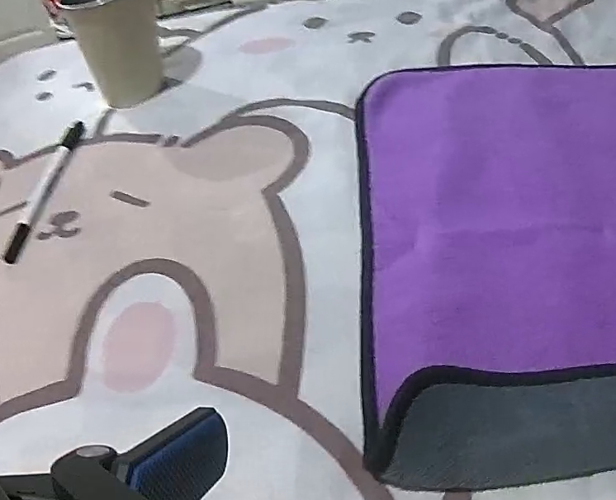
From where this photo was taken, how far away is the point at (35, 138), in centimeters? -> 48.8cm
Range to the grey underside at (597, 422), in centimeters? -> 24.2cm
What's the z-distance of the tabletop at (102, 329) from the camera, in centimeters? -> 33.5cm
closer to camera: the point at (196, 49) or the point at (305, 251)? -> the point at (305, 251)
Range to the towel at (565, 205), in centimeters? -> 34.6cm
